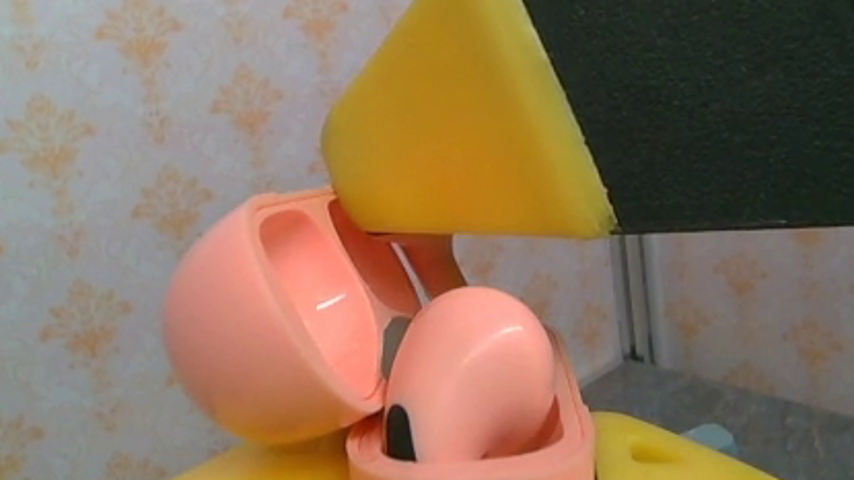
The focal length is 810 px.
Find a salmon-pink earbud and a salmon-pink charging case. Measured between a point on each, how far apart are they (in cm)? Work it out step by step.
Salmon-pink earbud: pixel (470, 388), depth ≈ 6.9 cm
Salmon-pink charging case: pixel (282, 301), depth ≈ 6.3 cm
Difference across the image ≈ 1.7 cm
Depth difference = 6.9 − 6.3 = 0.6 cm
Distance = √(difference across the image² + depth difference²) = √(1.7² + 0.6²) = 1.8 cm
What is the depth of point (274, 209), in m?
0.08
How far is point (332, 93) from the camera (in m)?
0.66
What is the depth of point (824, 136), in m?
0.08
